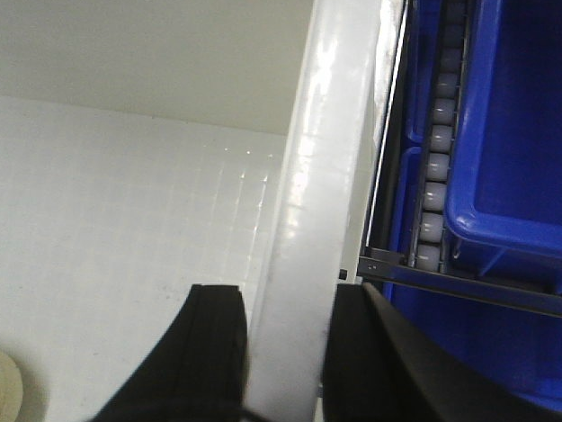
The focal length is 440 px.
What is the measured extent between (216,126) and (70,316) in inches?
7.09

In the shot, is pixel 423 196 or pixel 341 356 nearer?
pixel 341 356

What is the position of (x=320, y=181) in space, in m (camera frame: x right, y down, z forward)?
(0.010, -0.008, 0.113)

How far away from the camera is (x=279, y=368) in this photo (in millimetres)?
99

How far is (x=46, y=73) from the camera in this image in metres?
0.360

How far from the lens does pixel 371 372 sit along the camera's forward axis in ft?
0.286

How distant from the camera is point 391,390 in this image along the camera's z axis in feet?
0.269

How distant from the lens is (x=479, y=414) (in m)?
0.063

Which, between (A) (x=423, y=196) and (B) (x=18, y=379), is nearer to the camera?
(B) (x=18, y=379)

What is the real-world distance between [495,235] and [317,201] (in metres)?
0.237

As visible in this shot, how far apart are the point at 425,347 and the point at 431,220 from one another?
1.360 ft

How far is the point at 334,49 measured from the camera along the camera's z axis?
4.70 inches

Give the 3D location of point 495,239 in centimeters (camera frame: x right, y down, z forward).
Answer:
(14.6, 1.9, 30.6)

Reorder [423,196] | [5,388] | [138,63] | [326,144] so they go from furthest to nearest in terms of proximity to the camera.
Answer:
[423,196] > [5,388] > [138,63] > [326,144]

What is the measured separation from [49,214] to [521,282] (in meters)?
0.414

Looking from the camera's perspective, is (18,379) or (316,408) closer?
(316,408)

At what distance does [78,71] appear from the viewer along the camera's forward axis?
344 mm

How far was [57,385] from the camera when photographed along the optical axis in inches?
13.97

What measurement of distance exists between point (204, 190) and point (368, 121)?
8.70 inches

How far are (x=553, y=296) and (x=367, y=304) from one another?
0.381 m

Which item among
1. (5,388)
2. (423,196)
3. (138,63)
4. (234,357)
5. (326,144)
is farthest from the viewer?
(423,196)

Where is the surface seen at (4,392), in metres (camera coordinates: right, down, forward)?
(-0.214, 0.141, 0.352)

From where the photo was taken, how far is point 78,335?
0.336 meters
